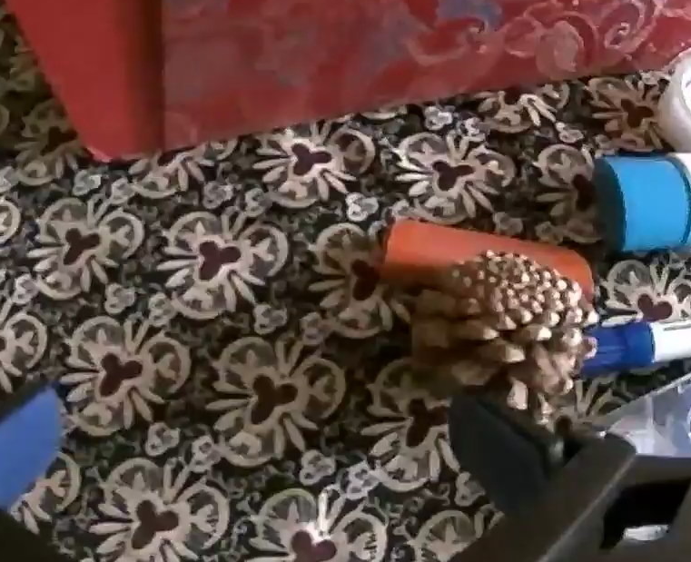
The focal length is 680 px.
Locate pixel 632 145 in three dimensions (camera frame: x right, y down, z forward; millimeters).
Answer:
(111, -49, 239)

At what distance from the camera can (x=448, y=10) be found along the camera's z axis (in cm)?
19.8

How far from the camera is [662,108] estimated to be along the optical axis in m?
0.238

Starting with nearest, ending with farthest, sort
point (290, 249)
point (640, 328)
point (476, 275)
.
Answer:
point (476, 275)
point (640, 328)
point (290, 249)

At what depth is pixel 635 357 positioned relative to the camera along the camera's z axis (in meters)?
0.195

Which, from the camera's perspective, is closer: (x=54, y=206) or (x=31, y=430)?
(x=31, y=430)

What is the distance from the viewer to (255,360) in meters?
0.206

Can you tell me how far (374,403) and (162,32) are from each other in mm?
126

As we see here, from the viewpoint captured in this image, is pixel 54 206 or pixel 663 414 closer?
pixel 663 414

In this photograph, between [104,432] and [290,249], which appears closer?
[104,432]

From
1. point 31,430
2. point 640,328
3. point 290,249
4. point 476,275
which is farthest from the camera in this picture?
point 290,249

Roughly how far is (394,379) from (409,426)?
0.050ft

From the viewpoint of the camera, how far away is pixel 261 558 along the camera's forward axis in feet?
0.601

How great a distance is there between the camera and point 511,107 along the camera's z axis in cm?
24.3

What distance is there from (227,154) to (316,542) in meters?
0.135

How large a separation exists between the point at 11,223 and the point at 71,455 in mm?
89

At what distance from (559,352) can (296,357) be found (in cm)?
8.2

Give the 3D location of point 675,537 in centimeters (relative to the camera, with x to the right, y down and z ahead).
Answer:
(3.9, 3.0, 6.8)

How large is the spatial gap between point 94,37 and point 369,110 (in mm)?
104

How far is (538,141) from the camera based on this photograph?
23.7cm

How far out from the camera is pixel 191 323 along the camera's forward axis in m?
0.210

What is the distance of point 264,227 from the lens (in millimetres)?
223

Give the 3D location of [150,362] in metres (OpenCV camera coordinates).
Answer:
(-0.061, 0.026, 0.205)
